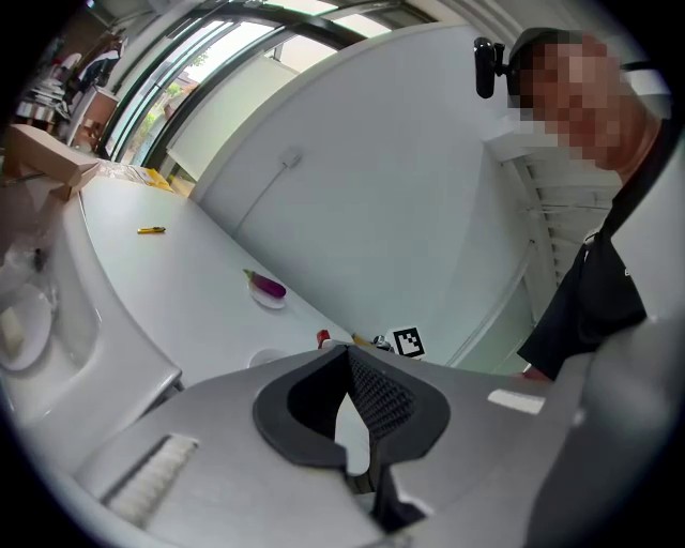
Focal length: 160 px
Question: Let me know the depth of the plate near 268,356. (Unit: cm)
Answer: 31.3

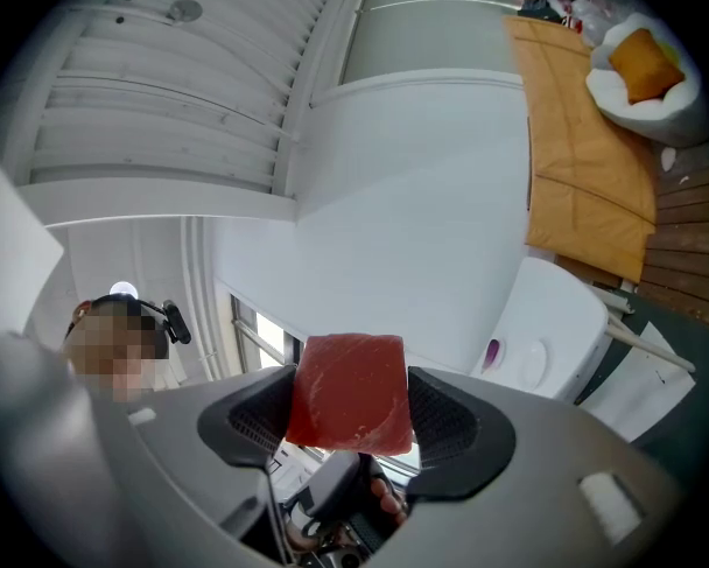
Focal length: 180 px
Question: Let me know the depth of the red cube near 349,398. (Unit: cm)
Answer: 7.7

